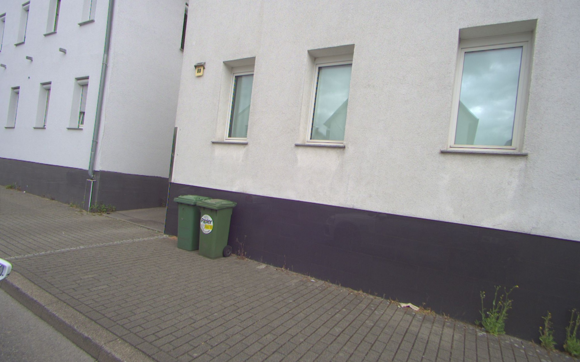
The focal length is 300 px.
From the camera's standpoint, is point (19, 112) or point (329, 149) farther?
point (19, 112)

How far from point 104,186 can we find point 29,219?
1772 mm

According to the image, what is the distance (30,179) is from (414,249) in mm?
11637

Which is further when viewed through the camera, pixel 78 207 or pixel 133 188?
pixel 133 188

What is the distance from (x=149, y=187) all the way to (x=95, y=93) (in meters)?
2.82

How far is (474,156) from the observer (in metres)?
3.58

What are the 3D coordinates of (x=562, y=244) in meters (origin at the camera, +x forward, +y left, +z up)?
(3.12, -2.83, -0.56)

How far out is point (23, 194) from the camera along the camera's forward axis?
9489 millimetres

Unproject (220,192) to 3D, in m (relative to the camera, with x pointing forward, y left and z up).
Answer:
(5.51, 1.31, -0.05)

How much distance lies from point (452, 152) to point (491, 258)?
1260 mm

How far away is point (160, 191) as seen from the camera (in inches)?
368

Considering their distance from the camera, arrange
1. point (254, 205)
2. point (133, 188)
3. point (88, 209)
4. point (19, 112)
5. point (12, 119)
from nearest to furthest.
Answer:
1. point (254, 205)
2. point (88, 209)
3. point (133, 188)
4. point (19, 112)
5. point (12, 119)

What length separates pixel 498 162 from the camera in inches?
136

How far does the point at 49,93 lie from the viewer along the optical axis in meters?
9.58

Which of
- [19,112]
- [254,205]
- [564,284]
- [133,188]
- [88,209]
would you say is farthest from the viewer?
[19,112]

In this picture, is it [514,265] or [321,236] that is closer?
[514,265]

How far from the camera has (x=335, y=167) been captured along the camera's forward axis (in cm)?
443

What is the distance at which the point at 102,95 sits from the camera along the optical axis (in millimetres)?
7754

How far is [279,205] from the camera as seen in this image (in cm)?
483

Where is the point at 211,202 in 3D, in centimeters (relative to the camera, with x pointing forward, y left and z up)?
(494, 133, -22)

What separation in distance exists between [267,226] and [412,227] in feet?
7.36

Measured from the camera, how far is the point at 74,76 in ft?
28.4

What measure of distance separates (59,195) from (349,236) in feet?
28.9
